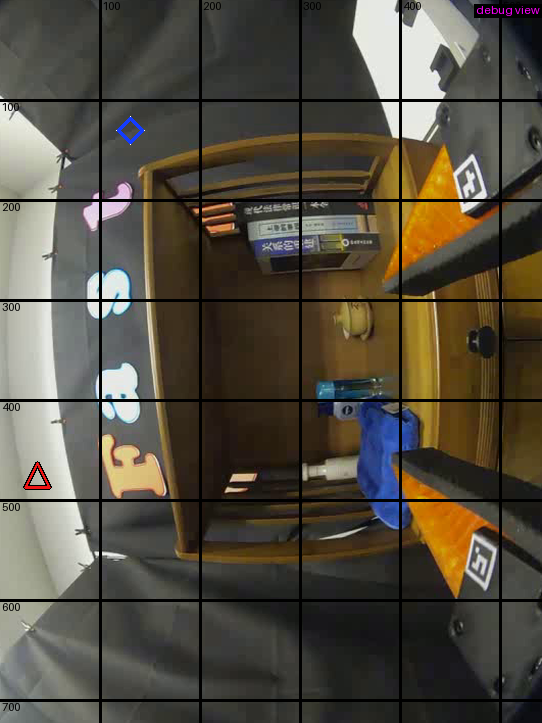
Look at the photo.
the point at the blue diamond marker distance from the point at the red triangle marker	2.002 m
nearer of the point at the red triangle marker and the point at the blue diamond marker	The point at the blue diamond marker
